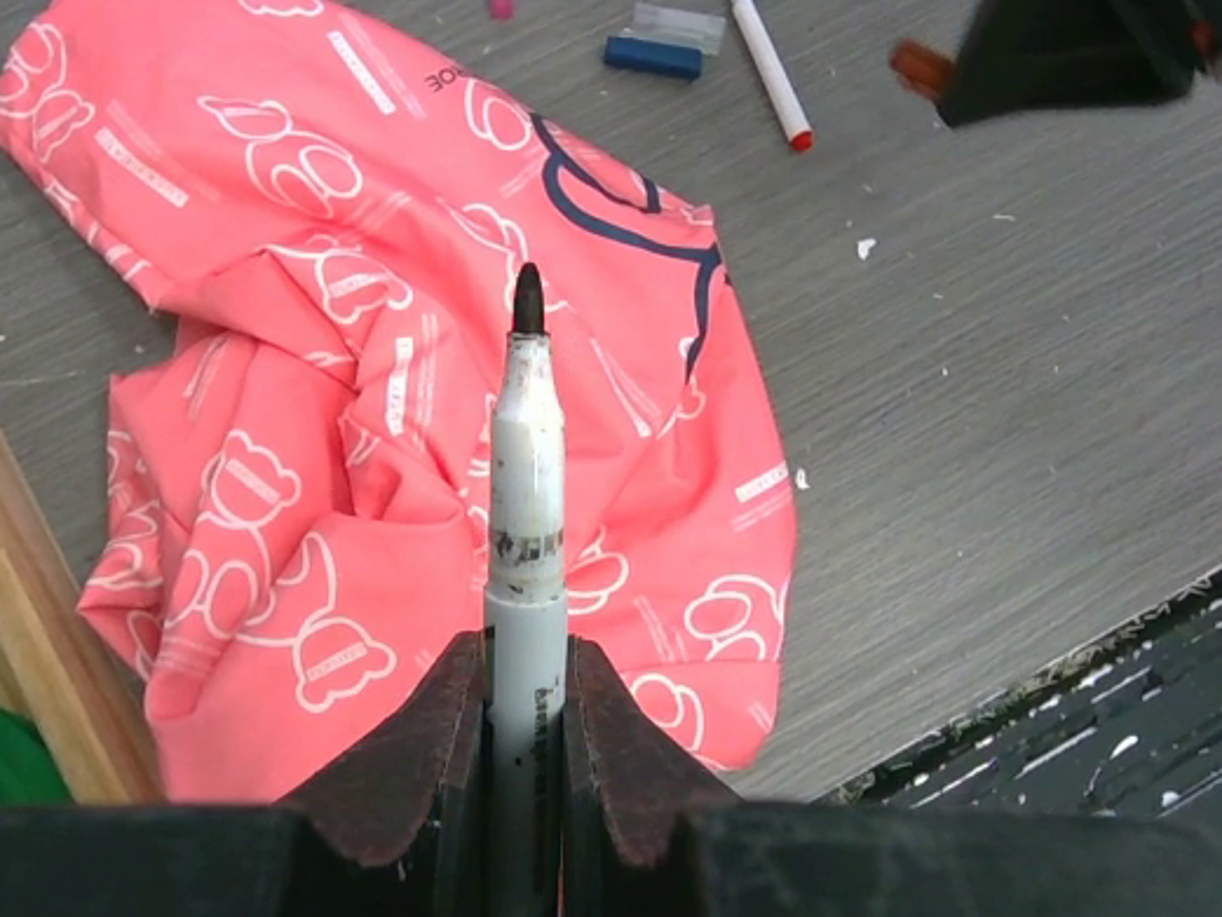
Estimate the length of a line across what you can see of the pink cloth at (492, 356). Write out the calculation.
Real span ≈ 24.9 cm
Edge pixels: (112, 434), (737, 306)
Span in the image = √((737 − 112)² + (434 − 306)²) = 638 px
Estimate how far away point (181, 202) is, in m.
0.331
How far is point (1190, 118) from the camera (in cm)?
40.9
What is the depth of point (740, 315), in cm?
37.5
